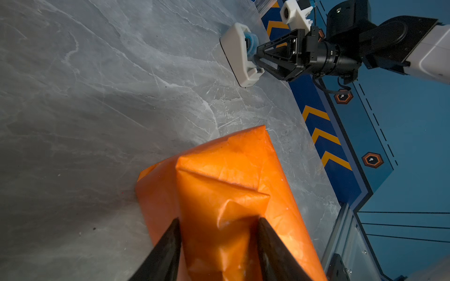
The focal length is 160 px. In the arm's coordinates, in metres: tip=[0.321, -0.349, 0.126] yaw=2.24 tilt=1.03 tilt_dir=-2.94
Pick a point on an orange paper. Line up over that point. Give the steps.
Orange paper: at (221, 184)
Where the gripper would land: (218, 228)
Gap right in the picture ≈ -0.012 m
Gap up in the picture ≈ 0.021 m
Picture right, in the arm's axes = (cos(yaw), sin(yaw)) = (cos(2.24), sin(2.24)) = (-0.620, 0.784)
Picture up, in the arm's axes = (-sin(yaw), cos(yaw)) = (-0.784, -0.620)
Move = gap right × picture right + gap up × picture up = -0.012 × (-0.620, 0.784) + 0.021 × (-0.784, -0.620) = (-0.009, -0.022) m
Target = tip + move = (0.321, -0.349) + (-0.009, -0.022) = (0.312, -0.371) m
Length of the move = √((-0.009)² + (-0.022)²) = 0.024 m
Lined up before the move (within 0.02 m)? 0.024 ≥ 0.02, so no
